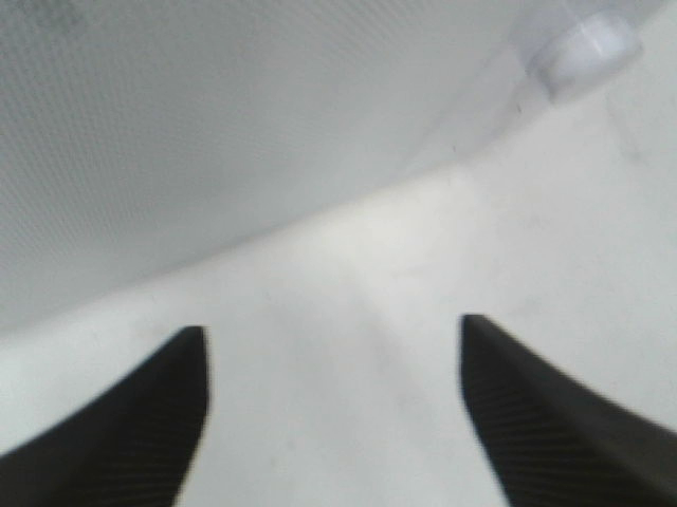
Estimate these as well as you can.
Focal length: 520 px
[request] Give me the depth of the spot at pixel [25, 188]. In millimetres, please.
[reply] 128 mm
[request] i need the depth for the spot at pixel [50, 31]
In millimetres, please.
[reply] 89 mm
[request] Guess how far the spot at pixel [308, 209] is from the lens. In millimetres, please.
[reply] 249 mm
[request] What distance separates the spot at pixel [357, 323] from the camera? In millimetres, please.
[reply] 258 mm
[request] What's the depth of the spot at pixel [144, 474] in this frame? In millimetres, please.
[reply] 84 mm
